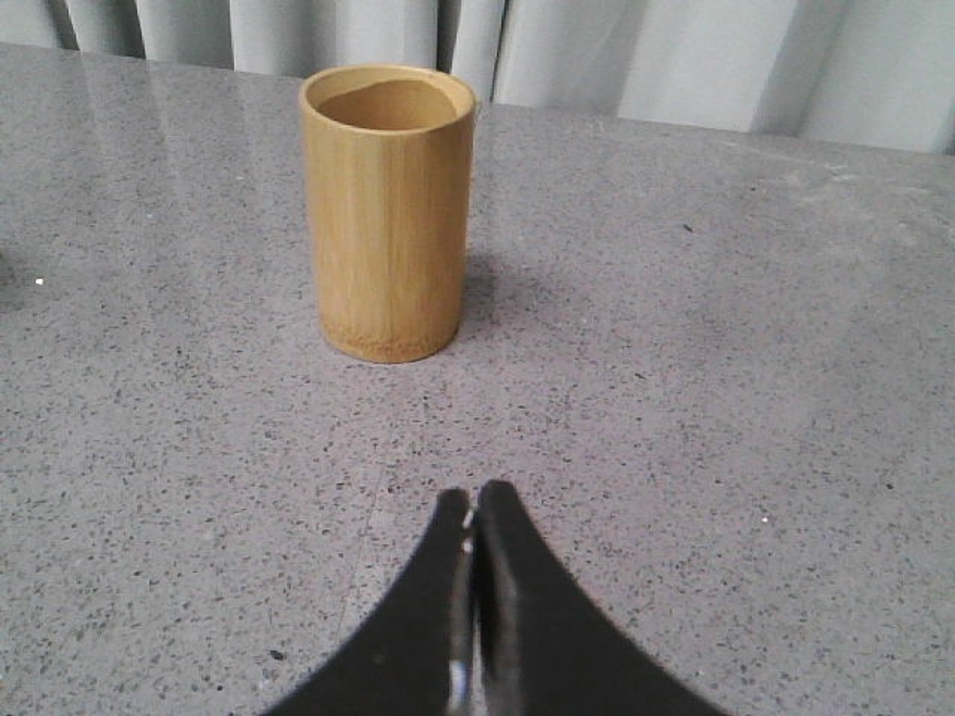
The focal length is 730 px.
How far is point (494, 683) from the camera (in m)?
0.09
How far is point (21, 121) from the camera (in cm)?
56.9
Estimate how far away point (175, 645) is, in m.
0.26
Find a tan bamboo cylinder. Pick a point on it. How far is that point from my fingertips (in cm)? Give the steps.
Where the fingertips would meet: pixel (491, 542), depth ~ 11.7 cm
Tan bamboo cylinder: pixel (390, 211), depth ~ 32.9 cm
Forward = object depth - fingertip depth = 32.9 - 11.7 = 21.2 cm
Right of the fingertips ~ -4.0 cm
Down from the fingertips ~ -9.0 cm
Straight-line distance = sqrt(forward**2 + right**2 + down**2) = sqrt(21.2**2 + (-4.0)**2 + (-9.0)**2) = 23.4 cm
